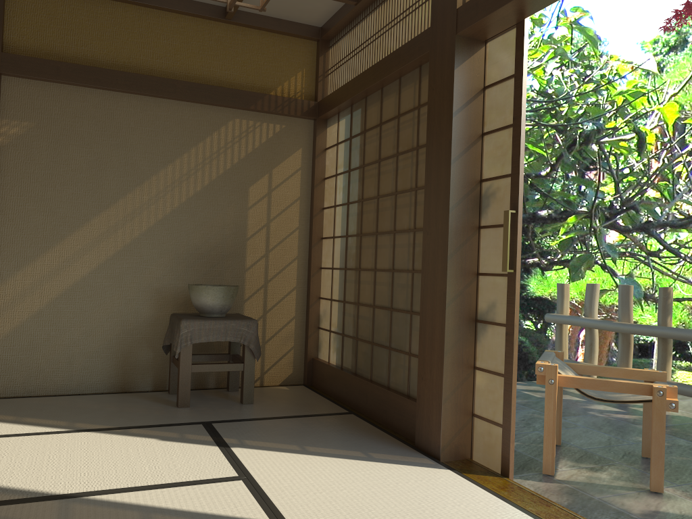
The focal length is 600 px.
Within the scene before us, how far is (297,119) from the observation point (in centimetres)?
502

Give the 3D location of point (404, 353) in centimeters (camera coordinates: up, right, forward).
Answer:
(-58, 36, 367)

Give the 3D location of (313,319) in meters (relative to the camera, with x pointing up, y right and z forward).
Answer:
(-0.50, -0.27, 5.00)

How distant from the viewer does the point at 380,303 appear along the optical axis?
4.00 meters

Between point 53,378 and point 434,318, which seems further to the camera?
point 53,378

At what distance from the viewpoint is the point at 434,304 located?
127 inches

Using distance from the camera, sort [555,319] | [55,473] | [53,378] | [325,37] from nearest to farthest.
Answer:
1. [55,473]
2. [53,378]
3. [325,37]
4. [555,319]

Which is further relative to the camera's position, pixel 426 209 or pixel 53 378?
pixel 53 378

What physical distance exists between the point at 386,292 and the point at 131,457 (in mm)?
1813

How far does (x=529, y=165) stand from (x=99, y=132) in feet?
21.2

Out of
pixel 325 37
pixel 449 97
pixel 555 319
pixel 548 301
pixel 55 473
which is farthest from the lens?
pixel 548 301

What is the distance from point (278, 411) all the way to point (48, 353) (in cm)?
172

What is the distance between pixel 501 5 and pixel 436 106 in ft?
2.09

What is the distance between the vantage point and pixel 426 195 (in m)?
3.34

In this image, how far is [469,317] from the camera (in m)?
3.18

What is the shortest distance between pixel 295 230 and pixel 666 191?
5546 millimetres

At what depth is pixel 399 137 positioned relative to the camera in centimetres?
386

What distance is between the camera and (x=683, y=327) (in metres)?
7.75

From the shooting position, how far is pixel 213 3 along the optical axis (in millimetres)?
4645

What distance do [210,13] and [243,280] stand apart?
6.90 feet

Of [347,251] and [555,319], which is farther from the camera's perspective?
[555,319]

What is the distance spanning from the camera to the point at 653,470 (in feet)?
10.0

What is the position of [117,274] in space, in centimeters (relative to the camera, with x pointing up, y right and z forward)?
(-11, -170, 446)
